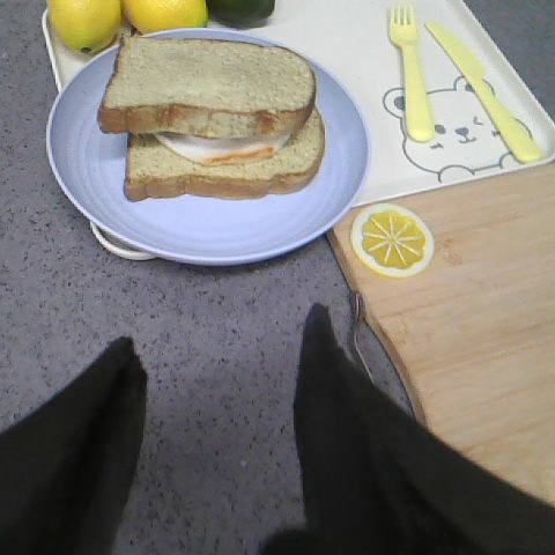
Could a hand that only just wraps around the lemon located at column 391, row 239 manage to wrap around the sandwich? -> no
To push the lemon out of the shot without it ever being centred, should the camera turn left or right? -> left
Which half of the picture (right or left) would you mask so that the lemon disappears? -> right
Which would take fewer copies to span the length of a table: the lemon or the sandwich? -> the sandwich
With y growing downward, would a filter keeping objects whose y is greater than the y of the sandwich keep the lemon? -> yes
